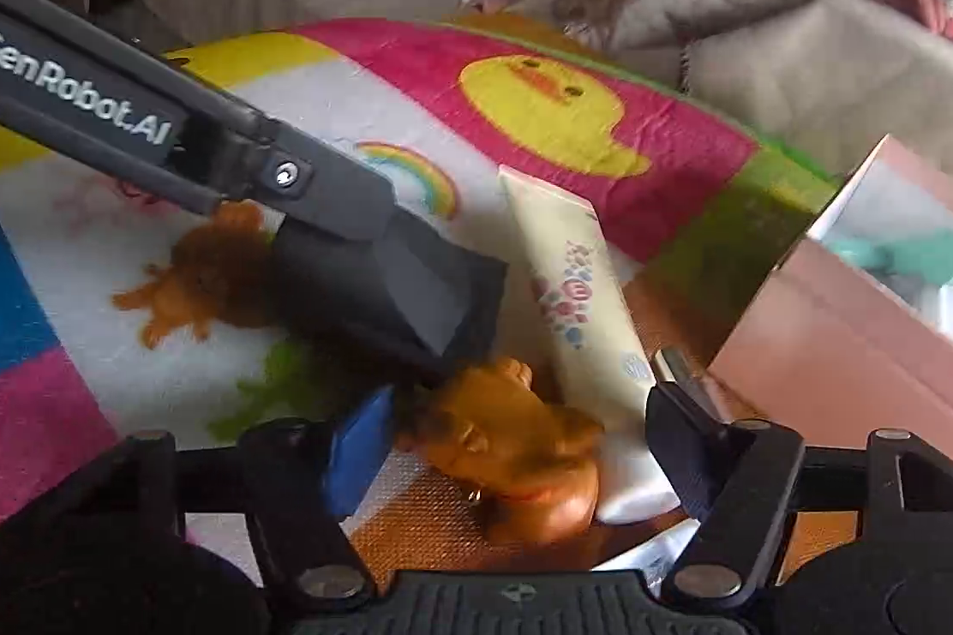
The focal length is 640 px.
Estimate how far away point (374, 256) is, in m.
0.158
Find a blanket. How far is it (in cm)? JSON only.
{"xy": [17, 366], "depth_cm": 13.9}
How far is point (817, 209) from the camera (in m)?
0.375
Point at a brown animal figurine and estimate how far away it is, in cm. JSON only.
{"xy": [483, 432], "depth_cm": 14.9}
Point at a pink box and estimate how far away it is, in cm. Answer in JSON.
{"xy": [826, 350], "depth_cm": 19.4}
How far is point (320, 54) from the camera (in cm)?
32.5
